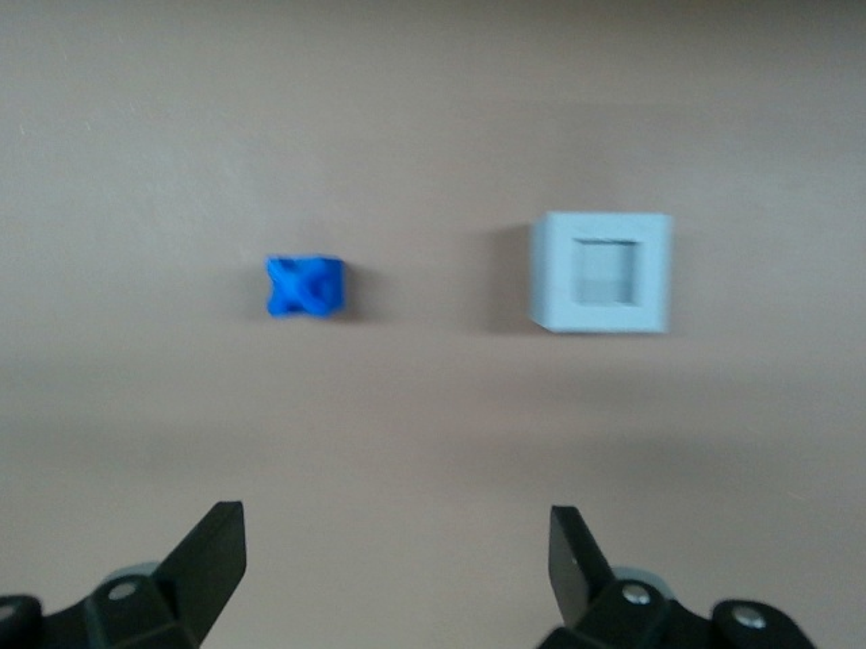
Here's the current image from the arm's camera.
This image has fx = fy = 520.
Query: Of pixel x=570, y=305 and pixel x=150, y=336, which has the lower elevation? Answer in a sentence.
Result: It's pixel x=150, y=336.
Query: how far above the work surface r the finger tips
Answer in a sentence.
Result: The drop is 12.9 in.
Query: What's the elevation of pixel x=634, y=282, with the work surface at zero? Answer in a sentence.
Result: Its height is 2.8 in.
